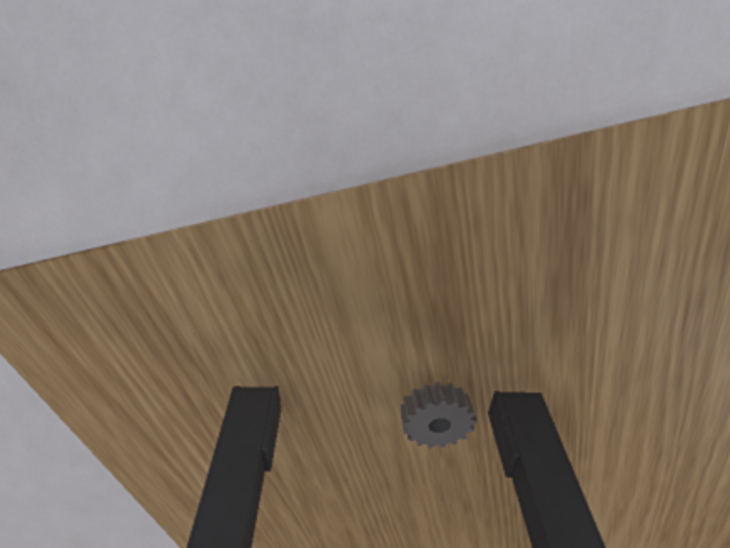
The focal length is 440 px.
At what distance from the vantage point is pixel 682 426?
0.168 m

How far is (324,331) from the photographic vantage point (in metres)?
0.132

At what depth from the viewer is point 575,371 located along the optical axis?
0.486 feet

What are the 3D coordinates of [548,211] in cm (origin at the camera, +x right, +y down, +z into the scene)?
(4.6, -1.6, 11.4)

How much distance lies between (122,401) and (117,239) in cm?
6.3

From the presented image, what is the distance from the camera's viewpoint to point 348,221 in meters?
0.111

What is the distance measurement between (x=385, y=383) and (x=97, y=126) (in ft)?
0.356

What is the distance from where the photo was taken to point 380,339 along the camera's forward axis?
0.135m

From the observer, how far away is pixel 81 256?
0.112m

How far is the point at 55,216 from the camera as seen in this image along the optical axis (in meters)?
0.107

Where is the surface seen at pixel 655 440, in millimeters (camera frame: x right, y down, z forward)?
(108, 62, 172)

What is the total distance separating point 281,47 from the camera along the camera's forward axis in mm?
89

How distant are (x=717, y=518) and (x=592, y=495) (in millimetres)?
66
